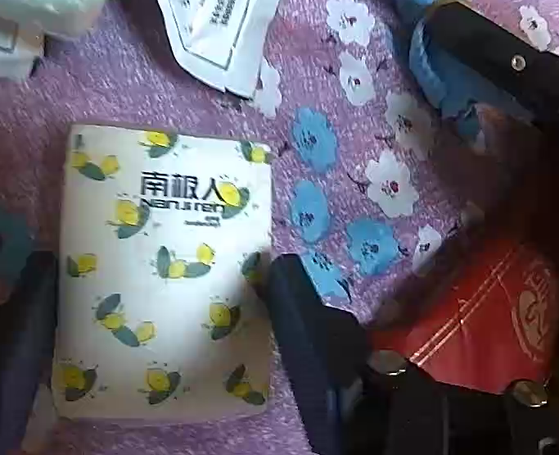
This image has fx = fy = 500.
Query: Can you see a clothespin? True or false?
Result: false
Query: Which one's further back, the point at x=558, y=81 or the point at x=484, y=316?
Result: the point at x=484, y=316
